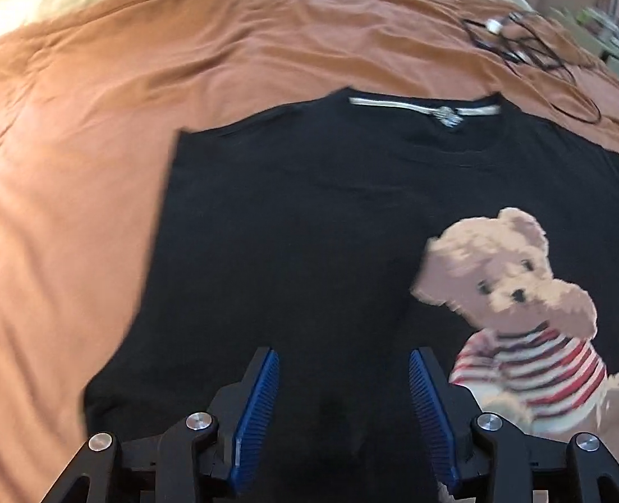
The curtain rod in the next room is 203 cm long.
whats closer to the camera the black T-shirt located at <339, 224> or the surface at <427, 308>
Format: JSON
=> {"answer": "surface at <427, 308>"}
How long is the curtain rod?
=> 203 cm
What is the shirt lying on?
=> a wrinkled orange cloth, like a bedspread
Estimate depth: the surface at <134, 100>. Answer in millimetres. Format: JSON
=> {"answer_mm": 329}
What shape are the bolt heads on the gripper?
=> round
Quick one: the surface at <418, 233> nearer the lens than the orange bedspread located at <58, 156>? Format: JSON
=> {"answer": true}
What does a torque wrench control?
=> how tightly a fastener is turned
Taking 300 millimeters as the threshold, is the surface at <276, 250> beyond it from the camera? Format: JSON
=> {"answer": false}
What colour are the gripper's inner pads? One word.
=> blue
